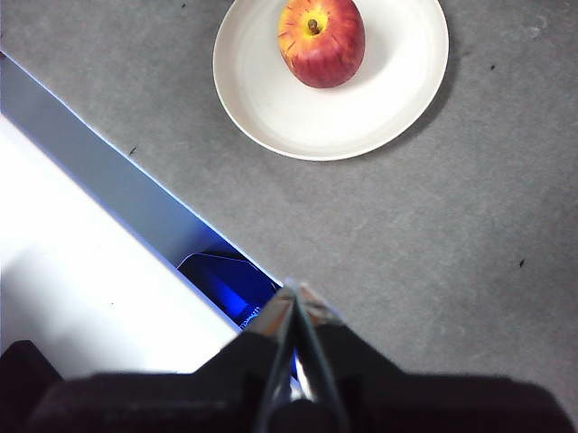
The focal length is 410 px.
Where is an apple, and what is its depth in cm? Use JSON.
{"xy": [321, 41], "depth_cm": 30.6}
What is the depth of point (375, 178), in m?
0.343
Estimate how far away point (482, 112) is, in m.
0.338
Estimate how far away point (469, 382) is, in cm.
5.8
